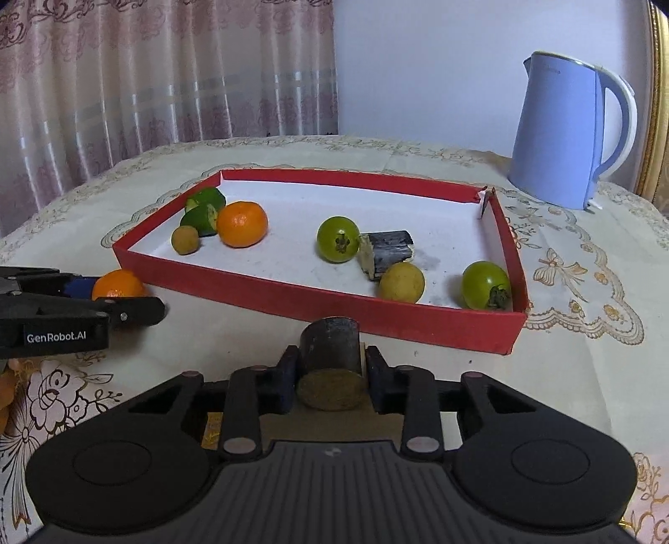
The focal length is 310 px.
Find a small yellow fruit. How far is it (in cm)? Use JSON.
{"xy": [402, 282], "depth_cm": 18.9}
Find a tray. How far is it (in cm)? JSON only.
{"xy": [456, 223], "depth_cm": 29.3}
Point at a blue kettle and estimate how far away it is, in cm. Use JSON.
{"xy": [558, 167], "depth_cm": 34.0}
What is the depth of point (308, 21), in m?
0.976
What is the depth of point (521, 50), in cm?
65.6
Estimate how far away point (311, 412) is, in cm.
14.1
